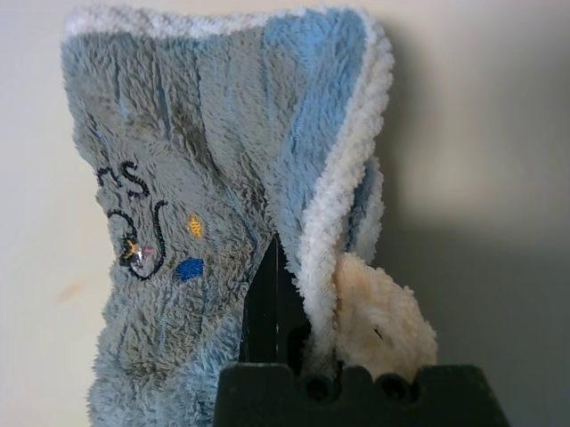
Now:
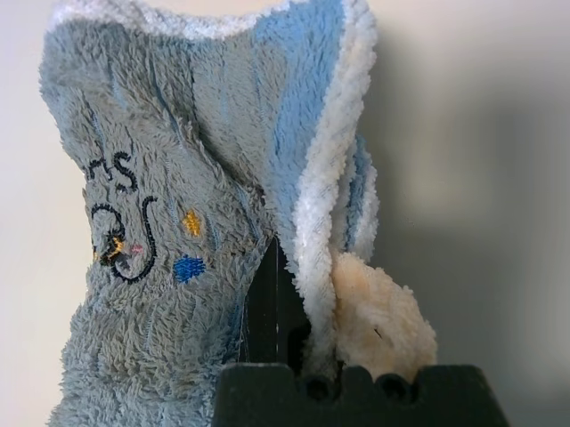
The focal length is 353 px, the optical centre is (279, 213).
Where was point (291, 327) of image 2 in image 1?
on the gripper
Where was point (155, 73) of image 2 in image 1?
moved
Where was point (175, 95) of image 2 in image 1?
moved
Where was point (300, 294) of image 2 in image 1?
moved
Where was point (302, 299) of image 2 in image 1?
moved
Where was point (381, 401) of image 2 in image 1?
on the gripper
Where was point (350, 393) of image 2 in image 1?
on the gripper
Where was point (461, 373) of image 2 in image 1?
on the gripper
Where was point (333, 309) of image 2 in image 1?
moved
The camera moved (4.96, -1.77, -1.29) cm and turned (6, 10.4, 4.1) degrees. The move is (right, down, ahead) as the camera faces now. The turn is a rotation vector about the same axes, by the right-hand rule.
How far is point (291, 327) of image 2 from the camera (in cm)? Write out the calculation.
Same point in image 1: it moves with the camera, so can't triangulate
Depth by eye ≈ 8.2 cm
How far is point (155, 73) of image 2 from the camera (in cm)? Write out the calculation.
Same point in image 1: it moved, so can't triangulate
Depth by eye ≈ 12.4 cm
